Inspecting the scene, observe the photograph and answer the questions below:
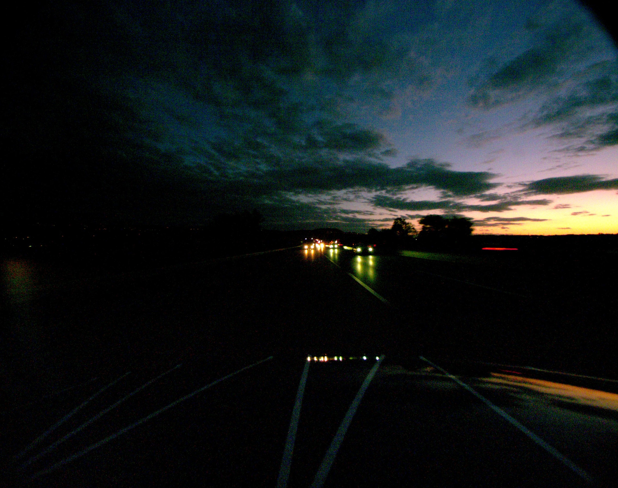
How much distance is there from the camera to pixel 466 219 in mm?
46491

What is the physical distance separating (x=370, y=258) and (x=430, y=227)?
44.8 meters

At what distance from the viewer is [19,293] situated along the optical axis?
203 inches

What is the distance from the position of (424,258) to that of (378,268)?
7578 millimetres

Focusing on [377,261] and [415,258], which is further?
[415,258]

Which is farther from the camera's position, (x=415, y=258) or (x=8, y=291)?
(x=415, y=258)

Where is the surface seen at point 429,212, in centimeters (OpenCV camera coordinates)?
(3230, -904, 5874)

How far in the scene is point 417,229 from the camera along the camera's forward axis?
240 feet

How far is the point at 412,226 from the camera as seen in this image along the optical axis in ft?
239

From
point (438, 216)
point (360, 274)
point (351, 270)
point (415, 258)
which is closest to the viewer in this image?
point (360, 274)

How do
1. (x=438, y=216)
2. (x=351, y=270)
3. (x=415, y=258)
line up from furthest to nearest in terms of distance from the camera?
(x=438, y=216)
(x=415, y=258)
(x=351, y=270)

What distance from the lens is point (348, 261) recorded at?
1906cm

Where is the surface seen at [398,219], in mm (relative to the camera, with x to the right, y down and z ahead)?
(31488, -9793, 77576)

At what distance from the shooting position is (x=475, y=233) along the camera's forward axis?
153 feet

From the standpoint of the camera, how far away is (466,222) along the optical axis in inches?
1810

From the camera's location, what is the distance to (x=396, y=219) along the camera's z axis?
79.3 metres

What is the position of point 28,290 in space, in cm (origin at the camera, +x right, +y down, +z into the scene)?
(-661, 103, 510)

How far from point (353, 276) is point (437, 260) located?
33.0ft

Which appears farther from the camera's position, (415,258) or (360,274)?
(415,258)

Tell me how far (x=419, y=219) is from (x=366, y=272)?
184 feet

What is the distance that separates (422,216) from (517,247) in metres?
42.3

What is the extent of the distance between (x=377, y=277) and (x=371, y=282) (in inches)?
51.7

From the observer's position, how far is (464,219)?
1841 inches
